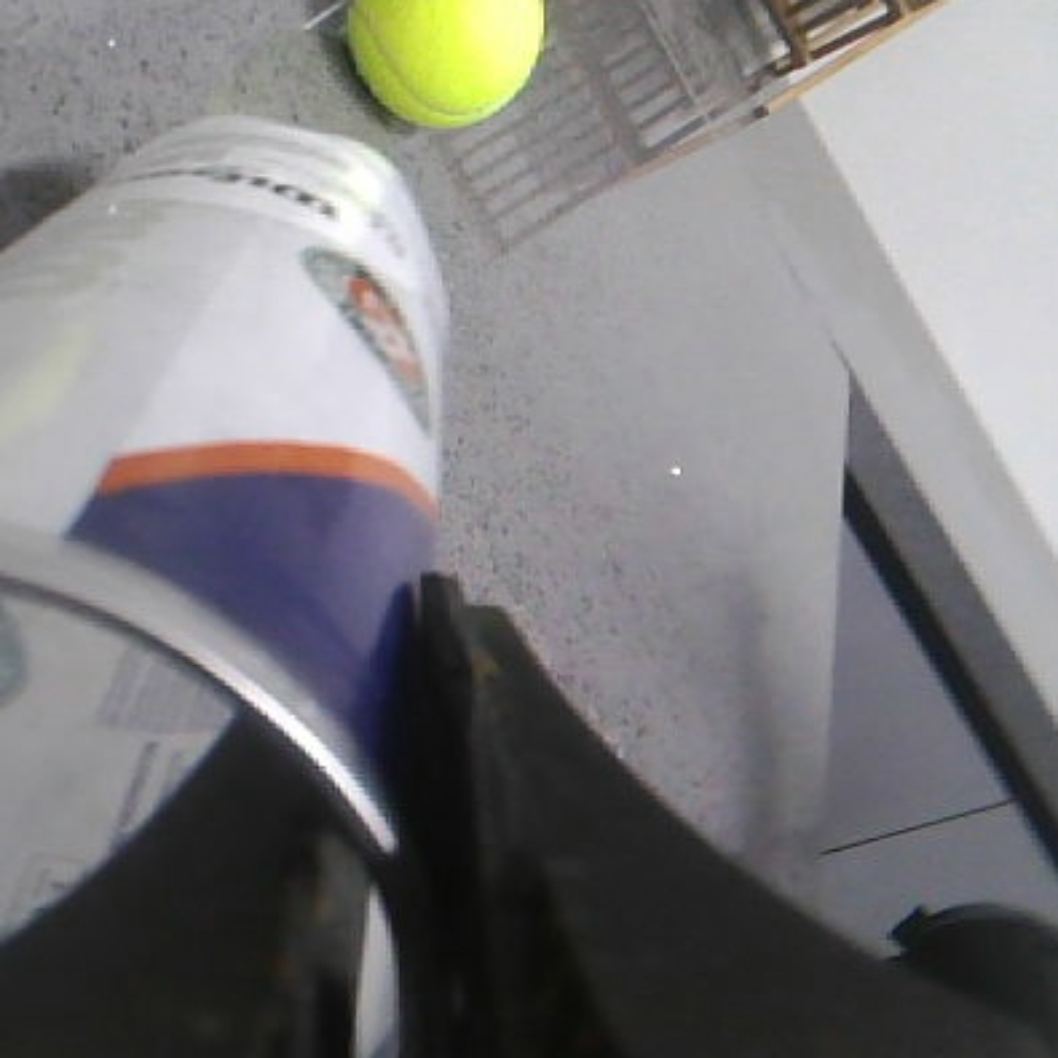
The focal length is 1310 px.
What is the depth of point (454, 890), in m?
0.092
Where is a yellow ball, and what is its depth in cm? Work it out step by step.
Location: (448, 22)
Edges: (349, 25), (542, 25)
Size in the image = 542 - 349 = 193 px
True size: about 6.5 cm
Distance = focal length * true size / size in the image = 1310 * 6.5 / 193 = 44.1 cm
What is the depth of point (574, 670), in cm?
39.4
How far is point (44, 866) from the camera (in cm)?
13.8
